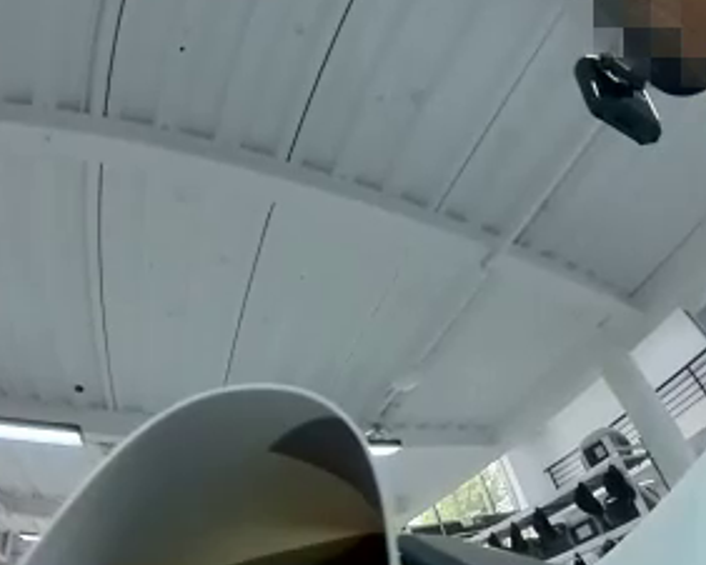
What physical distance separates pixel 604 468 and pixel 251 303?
93.71 inches

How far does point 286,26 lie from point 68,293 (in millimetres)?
1593

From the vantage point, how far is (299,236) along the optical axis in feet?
5.897

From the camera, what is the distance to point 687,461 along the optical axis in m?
1.816

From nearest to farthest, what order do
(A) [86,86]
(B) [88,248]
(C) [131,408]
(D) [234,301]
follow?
(A) [86,86]
(B) [88,248]
(D) [234,301]
(C) [131,408]

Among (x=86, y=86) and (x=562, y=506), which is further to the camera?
(x=562, y=506)

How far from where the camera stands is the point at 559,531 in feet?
6.791

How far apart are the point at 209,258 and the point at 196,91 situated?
0.758m

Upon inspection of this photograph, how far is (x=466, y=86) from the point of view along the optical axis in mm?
1463

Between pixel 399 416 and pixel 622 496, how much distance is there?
5.960 ft

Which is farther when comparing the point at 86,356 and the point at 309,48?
the point at 86,356

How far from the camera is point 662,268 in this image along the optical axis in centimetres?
234.2

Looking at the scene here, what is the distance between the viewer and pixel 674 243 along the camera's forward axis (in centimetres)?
223.2

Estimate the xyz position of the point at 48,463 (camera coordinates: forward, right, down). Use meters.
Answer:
(2.587, -2.709, 1.441)

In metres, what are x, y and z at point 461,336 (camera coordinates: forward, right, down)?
(2.482, 0.742, 0.357)

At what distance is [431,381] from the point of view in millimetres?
2757

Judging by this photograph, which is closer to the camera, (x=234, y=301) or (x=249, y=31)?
(x=249, y=31)

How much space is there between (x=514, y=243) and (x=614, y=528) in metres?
1.918

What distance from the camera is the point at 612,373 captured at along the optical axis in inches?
99.34

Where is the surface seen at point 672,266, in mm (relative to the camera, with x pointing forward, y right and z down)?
(2271, 2345, -219)

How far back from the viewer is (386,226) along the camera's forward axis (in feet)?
5.217

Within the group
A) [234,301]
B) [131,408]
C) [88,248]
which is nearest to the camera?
[88,248]

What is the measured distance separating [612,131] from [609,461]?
6.426ft
